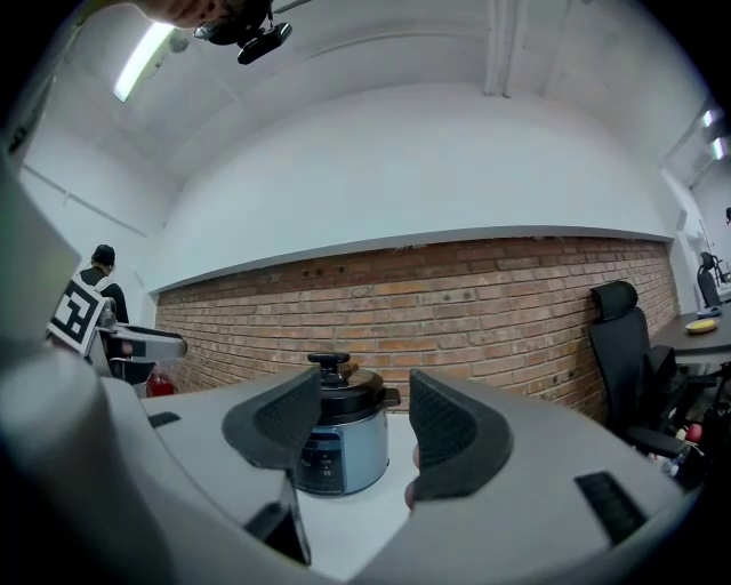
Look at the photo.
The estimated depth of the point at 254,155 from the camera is 106.3cm.
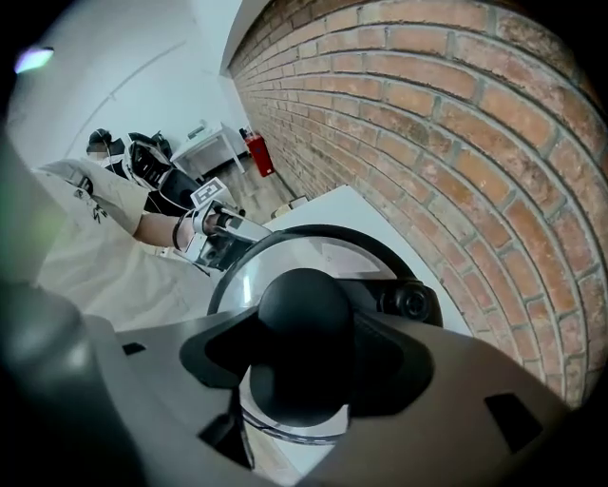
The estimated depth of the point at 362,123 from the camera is 29.9cm.
